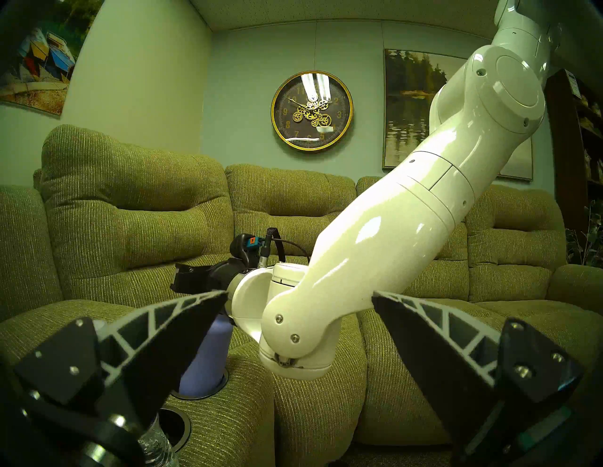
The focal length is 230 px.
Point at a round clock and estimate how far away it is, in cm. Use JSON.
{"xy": [312, 107], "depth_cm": 161.2}
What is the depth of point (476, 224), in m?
1.13
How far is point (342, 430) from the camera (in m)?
0.53
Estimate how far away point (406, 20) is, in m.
1.44
